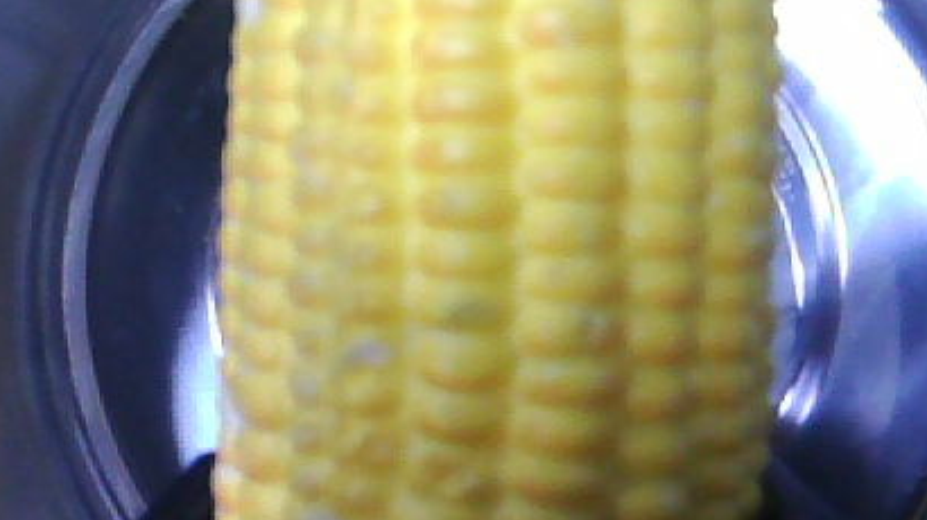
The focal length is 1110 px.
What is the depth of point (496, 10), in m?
0.079
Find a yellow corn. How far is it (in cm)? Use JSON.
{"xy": [498, 152], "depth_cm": 7.8}
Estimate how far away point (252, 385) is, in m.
0.088
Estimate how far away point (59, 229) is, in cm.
20.9
